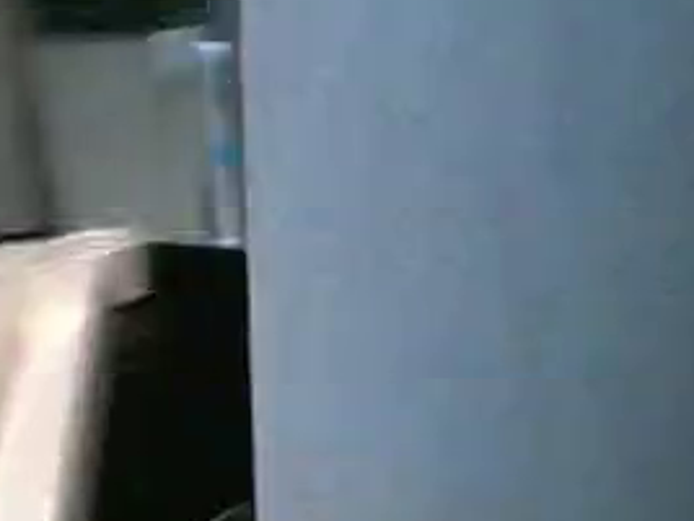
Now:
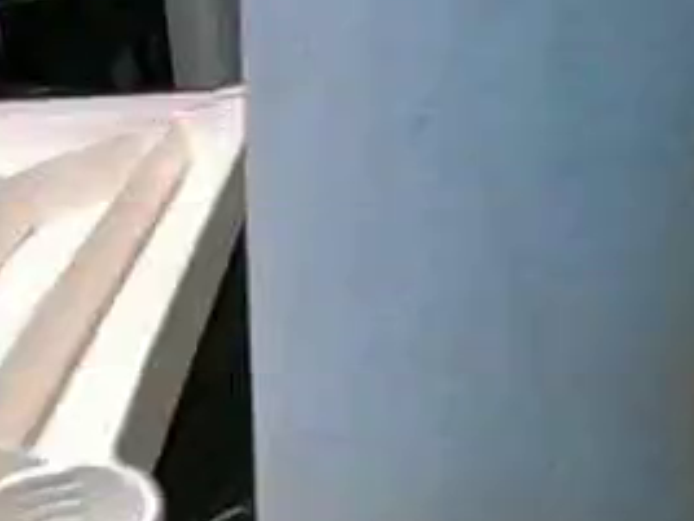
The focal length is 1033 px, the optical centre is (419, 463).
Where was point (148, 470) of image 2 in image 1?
out of view
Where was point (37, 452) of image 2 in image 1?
out of view
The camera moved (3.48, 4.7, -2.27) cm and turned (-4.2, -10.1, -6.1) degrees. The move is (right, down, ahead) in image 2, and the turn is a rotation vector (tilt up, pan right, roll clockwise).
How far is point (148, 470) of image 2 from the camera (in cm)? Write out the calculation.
Same point in image 1: out of view, so can't triangulate
Depth: about 36.3 cm
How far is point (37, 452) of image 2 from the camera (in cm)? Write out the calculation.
Same point in image 1: out of view, so can't triangulate
Depth: about 32.6 cm
